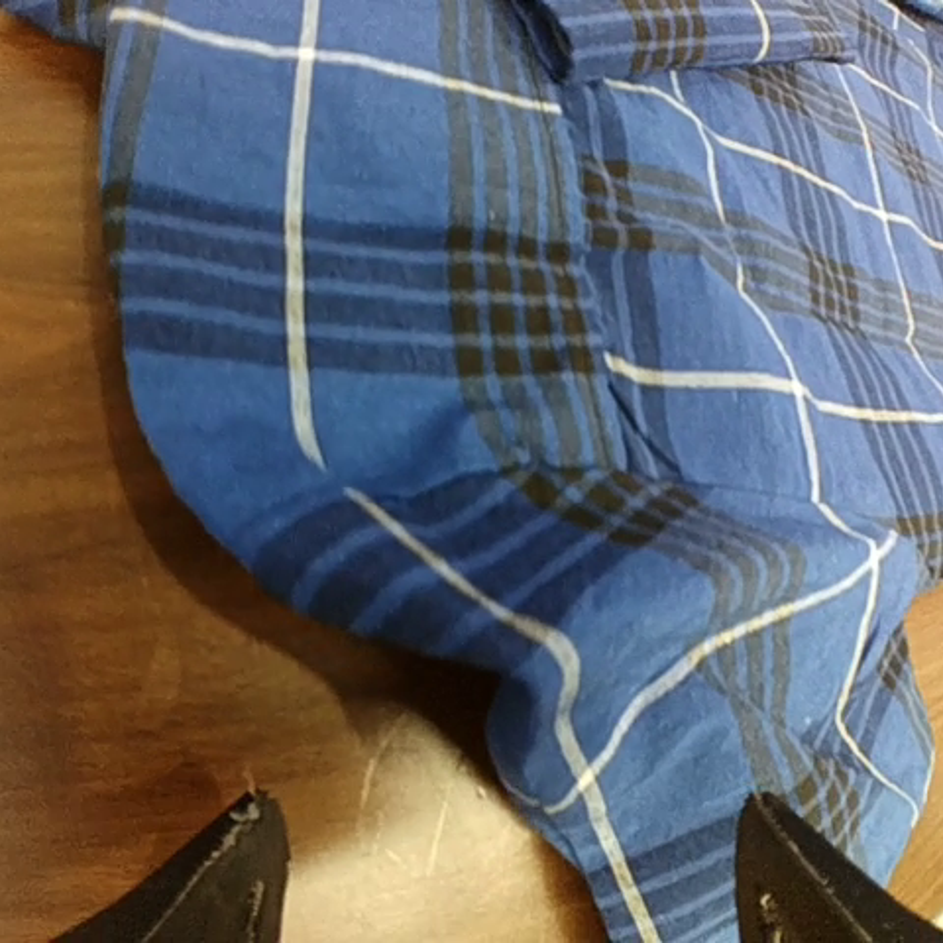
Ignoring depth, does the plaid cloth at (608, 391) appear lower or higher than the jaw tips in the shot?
Higher.
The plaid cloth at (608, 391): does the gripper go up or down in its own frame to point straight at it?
Up.
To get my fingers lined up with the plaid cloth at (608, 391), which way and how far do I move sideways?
Right 0.023 meters.
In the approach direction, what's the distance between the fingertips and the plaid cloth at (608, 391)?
0.088 meters.
